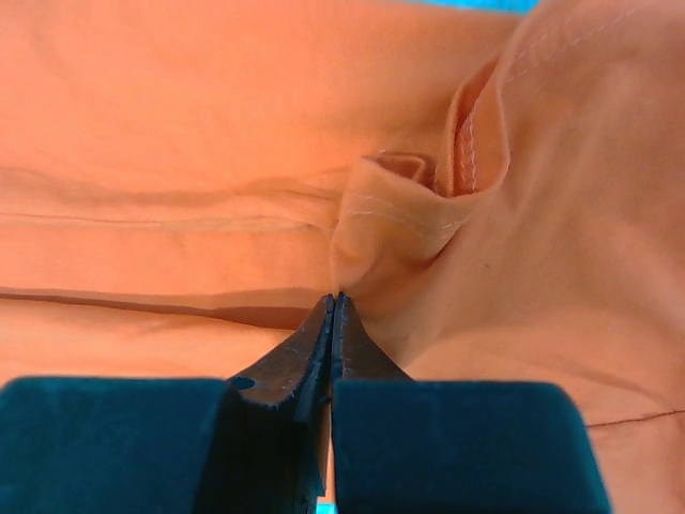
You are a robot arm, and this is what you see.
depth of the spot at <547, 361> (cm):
17.2
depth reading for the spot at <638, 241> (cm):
15.4
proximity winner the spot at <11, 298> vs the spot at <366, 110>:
spot at <366, 110>
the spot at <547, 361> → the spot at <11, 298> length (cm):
22.1
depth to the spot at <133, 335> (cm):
16.8
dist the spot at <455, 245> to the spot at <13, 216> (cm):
16.3
